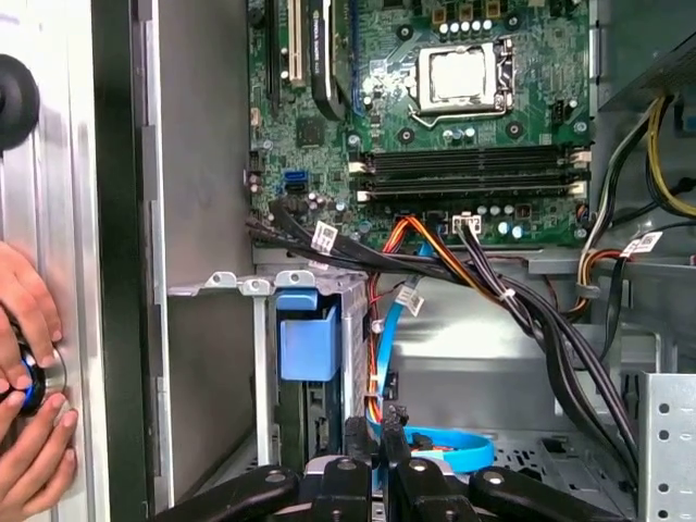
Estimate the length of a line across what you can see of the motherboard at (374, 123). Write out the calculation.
Real size ~ 24.4 cm
Edges: (250, 123), (591, 123)
Size in the image = 591 - 250 = 341 px
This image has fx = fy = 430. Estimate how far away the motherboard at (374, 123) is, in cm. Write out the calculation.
Distance = focal length * real size / size in the image = 430 * 24.4 / 341 = 30.8 cm
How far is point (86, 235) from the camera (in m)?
0.383
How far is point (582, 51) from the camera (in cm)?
29.2
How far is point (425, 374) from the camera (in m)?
0.335
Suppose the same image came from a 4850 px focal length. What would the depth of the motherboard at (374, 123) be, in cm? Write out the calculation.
Distance = focal length * real size / size in the image = 4850 * 24.4 / 341 = 347.0 cm
